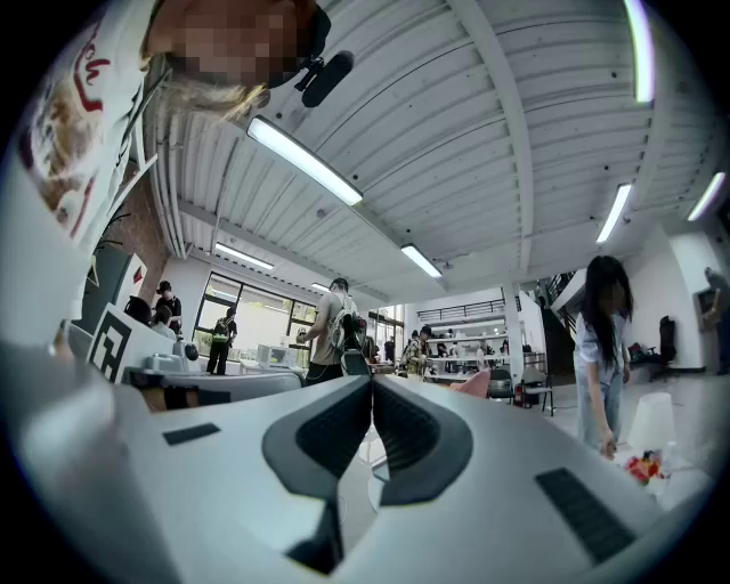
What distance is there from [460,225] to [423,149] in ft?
4.361

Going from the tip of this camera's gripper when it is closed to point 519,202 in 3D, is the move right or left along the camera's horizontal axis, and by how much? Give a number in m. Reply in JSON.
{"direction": "right", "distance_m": 2.033}

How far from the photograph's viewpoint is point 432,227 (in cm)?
249.4

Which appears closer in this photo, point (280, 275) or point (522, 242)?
point (522, 242)

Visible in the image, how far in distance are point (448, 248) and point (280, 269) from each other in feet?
13.398

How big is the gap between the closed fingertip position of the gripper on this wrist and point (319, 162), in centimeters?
173.8

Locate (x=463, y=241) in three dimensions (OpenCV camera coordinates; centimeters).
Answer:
(162.0, -83.9, 269.2)

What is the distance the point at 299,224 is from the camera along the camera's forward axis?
2.632m

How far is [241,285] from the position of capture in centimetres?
439.6

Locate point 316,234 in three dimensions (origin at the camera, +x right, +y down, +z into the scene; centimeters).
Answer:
(-93.1, -97.6, 287.1)

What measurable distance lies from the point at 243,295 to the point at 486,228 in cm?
604.7

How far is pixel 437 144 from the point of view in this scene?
1.343 meters

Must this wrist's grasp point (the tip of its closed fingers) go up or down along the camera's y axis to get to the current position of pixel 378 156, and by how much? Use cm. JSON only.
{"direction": "up", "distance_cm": 146.6}

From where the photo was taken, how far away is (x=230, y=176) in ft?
5.431

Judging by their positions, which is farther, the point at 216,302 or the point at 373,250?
the point at 216,302

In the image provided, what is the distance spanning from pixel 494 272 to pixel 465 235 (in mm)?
1706

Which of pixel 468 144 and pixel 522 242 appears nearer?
pixel 468 144

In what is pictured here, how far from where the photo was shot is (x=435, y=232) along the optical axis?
258.5 cm

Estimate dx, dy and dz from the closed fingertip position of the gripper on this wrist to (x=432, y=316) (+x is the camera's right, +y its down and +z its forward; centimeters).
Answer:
(263.4, 105.4, 674.3)

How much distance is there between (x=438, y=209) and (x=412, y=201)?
39.5 centimetres

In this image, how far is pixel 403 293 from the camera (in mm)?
5177

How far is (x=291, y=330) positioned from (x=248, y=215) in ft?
12.776

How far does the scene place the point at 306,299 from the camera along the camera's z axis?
5506 mm

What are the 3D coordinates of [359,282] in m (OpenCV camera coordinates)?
(-0.261, -0.205, 4.625)

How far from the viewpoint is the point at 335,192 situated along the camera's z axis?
5.244ft

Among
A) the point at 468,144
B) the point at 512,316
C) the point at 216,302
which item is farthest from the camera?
the point at 216,302

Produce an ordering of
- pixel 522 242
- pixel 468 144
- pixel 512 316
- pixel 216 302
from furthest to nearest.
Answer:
1. pixel 216 302
2. pixel 512 316
3. pixel 522 242
4. pixel 468 144
